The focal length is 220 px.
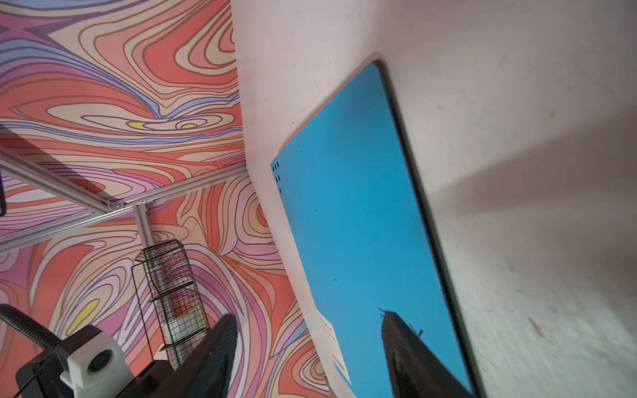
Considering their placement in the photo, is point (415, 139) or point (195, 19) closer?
point (415, 139)

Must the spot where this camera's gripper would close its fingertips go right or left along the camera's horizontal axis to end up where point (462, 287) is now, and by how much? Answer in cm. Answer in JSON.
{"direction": "right", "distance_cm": 7.8}

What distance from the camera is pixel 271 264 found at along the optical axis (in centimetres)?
79.5

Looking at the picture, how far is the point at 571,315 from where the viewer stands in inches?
2.91

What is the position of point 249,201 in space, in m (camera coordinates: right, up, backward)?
(-0.216, -0.010, -0.847)

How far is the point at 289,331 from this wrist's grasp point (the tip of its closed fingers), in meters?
0.747

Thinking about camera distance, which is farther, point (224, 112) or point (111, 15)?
point (224, 112)

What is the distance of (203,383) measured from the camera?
6.6cm

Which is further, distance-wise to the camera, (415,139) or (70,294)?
(70,294)

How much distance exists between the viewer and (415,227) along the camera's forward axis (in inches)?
4.83

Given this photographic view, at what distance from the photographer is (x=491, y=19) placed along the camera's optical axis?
68 mm

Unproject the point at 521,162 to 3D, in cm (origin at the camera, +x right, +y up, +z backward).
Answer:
(7.1, 1.1, -7.3)

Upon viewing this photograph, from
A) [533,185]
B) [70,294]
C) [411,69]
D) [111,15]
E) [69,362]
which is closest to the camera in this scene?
[533,185]

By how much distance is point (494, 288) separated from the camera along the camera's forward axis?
3.75 inches

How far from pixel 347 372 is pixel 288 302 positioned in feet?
1.592

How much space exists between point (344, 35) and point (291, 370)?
0.840m

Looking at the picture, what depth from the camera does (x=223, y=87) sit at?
1.675ft

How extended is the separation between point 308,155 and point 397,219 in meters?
0.117

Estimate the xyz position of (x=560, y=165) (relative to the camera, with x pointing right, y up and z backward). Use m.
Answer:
(0.074, 0.009, -0.065)

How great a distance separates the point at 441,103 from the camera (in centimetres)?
9.1

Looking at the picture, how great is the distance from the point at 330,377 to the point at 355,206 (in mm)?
631

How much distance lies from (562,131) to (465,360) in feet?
0.398

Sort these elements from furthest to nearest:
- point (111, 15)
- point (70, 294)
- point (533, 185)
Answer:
point (70, 294)
point (111, 15)
point (533, 185)

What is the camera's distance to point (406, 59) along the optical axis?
98mm

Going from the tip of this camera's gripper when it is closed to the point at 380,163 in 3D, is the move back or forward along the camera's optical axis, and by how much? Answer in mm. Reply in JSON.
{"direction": "forward", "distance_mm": 38}

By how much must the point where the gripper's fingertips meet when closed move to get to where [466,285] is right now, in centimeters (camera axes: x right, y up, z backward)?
(7.9, 1.1, -1.4)

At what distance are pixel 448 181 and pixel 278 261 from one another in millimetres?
755
